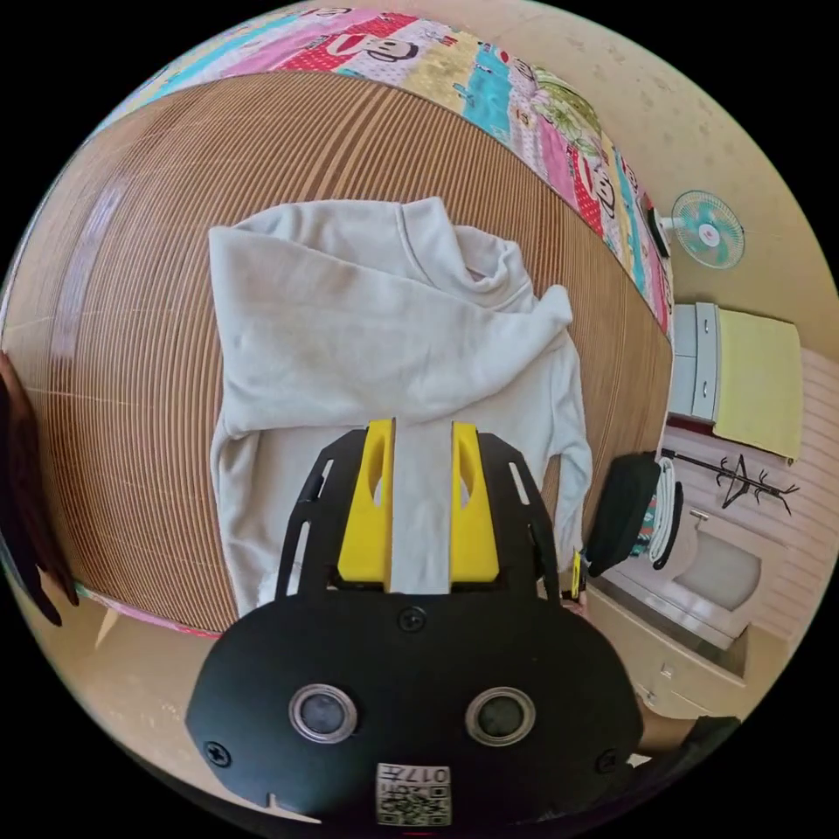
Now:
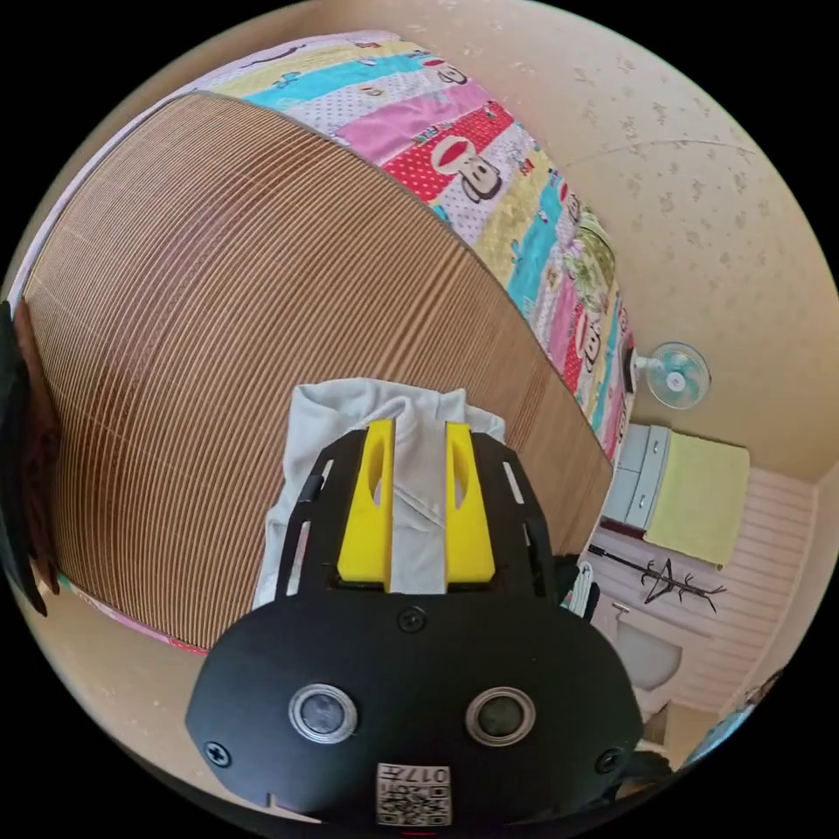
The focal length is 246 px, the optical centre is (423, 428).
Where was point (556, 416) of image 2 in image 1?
[589, 257]
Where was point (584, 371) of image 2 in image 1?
[605, 216]
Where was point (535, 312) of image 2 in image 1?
[514, 142]
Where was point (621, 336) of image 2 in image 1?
[635, 192]
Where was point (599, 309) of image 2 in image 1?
[596, 153]
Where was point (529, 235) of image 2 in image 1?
[474, 81]
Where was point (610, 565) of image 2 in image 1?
[683, 467]
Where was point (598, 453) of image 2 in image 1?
[651, 320]
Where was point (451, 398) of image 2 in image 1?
[418, 203]
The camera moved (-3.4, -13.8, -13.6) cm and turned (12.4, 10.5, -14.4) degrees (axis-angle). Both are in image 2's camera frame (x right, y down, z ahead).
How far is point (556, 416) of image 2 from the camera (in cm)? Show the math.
Same point in image 1: (589, 257)
Lens distortion: too large to triangulate
Depth by eye ≈ 61.3 cm
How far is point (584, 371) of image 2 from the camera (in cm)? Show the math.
Same point in image 1: (605, 216)
Lens distortion: too large to triangulate
Depth by eye ≈ 70.6 cm
